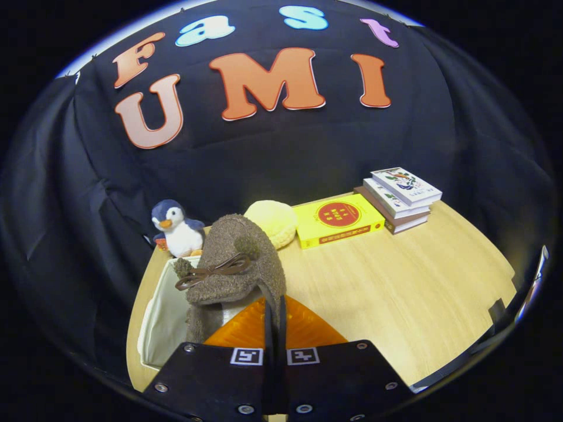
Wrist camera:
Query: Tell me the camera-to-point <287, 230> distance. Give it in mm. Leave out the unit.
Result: 489
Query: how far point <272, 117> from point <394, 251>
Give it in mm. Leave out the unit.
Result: 609
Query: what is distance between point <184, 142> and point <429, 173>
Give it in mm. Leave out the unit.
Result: 1147
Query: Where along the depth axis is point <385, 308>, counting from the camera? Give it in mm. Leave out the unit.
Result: 310
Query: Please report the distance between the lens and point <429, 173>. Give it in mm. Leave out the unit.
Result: 776
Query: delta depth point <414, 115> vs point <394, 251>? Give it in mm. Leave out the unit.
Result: 171
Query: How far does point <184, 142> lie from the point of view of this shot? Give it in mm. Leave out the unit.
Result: 596
